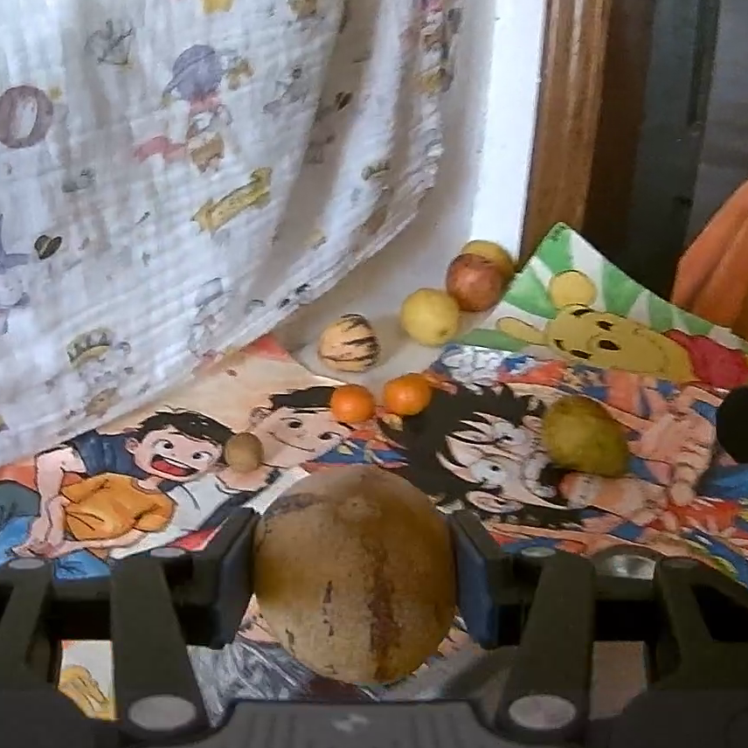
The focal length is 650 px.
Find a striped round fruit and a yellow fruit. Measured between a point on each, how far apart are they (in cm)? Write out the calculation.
Striped round fruit: at (349, 346), depth ~ 55.6 cm
Yellow fruit: at (426, 315), depth ~ 61.7 cm
Difference across the image ~ 8.1 cm
Depth difference = 61.7 - 55.6 = 6.1 cm
Total distance = sqrt(difference across the image**2 + depth difference**2) = sqrt(8.1**2 + 6.1**2) = 10.1 cm
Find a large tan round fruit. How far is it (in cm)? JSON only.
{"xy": [354, 551], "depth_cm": 12.3}
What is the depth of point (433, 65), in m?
0.585
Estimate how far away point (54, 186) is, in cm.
33.1
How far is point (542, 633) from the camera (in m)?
0.076
